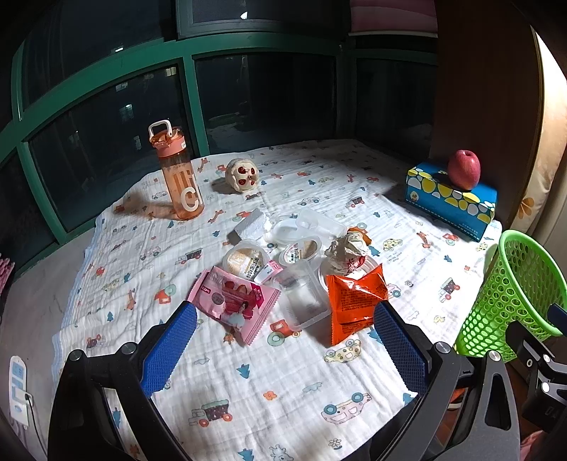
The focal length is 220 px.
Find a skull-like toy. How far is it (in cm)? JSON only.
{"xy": [241, 175], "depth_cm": 51.2}
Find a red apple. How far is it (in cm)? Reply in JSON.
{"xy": [463, 168], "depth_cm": 30.8}
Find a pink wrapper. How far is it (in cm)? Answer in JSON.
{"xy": [233, 300], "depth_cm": 28.4}
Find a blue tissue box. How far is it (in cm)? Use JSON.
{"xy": [469, 210], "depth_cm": 32.0}
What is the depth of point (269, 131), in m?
0.72
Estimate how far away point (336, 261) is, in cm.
30.0
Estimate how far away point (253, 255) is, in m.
0.32
